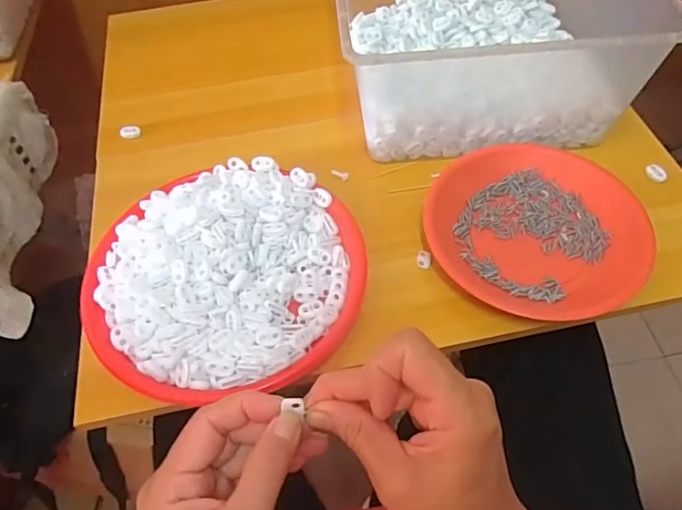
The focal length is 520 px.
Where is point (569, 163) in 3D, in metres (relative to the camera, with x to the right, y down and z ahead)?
(0.225, -0.090, 0.517)

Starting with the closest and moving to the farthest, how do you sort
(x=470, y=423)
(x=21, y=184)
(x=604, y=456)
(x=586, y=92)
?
(x=470, y=423) < (x=604, y=456) < (x=586, y=92) < (x=21, y=184)

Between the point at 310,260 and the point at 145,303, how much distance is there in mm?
143

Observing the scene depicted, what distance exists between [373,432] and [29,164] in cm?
59.3

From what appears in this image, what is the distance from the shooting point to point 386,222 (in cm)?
56.6

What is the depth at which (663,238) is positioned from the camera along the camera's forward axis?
1.700 ft

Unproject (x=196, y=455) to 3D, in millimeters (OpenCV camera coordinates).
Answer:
(-71, 99, 258)

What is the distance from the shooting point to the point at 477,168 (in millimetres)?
514

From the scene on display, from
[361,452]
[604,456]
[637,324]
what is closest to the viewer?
[361,452]

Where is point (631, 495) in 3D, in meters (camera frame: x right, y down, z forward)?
(0.239, 0.199, 0.432)

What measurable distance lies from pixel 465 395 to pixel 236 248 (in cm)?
28.1

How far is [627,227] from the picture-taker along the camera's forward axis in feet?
1.561

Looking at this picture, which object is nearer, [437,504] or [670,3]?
[437,504]

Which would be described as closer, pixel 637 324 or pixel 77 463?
pixel 77 463

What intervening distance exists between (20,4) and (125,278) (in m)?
0.484

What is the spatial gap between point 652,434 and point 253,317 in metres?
0.763

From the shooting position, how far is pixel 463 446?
0.759ft

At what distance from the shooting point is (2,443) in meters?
0.651

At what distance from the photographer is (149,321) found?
1.388 ft

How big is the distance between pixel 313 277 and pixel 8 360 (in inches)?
18.60

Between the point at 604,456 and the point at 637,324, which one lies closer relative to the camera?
the point at 604,456

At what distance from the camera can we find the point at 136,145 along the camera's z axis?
0.582 m

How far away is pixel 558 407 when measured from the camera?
1.522 feet
